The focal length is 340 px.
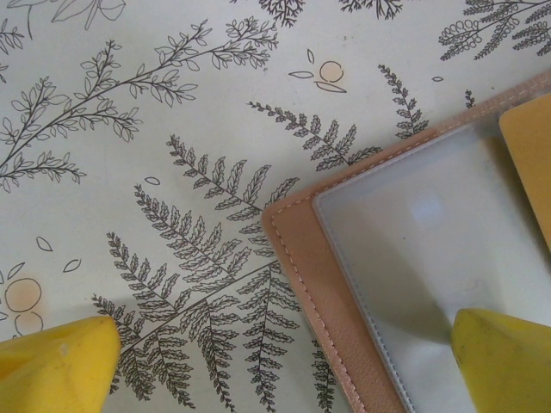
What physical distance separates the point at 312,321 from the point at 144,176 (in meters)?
0.07

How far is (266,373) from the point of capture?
0.10m

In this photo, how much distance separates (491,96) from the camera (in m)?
0.10

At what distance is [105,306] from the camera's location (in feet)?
0.36

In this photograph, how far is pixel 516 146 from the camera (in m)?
0.10

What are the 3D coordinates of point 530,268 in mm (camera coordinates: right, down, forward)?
(76, 19, 100)

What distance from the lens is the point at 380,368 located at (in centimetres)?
10.1

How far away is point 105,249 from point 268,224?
5.5cm

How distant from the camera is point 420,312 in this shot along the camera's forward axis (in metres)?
0.10

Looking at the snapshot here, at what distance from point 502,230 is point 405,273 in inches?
1.27

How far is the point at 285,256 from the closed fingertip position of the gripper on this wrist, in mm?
22

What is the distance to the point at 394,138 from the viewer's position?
10.6 centimetres

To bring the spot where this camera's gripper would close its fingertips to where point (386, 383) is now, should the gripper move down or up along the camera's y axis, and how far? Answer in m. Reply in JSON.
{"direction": "down", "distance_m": 0.019}

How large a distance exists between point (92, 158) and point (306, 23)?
0.08 m

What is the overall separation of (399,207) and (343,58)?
5.1 cm

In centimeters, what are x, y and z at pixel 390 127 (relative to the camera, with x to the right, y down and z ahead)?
(3.5, -2.5, 10.6)

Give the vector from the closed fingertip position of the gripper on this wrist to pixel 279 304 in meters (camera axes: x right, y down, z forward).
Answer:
(-0.002, -0.004, 0.012)

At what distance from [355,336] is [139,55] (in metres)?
0.12

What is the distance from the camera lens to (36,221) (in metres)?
0.11

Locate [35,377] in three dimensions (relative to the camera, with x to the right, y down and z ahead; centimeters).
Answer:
(-4.8, 3.3, 6.5)

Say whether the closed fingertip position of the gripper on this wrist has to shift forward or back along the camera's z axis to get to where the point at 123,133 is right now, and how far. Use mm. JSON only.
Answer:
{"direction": "forward", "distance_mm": 18}

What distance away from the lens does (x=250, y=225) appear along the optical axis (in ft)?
0.35
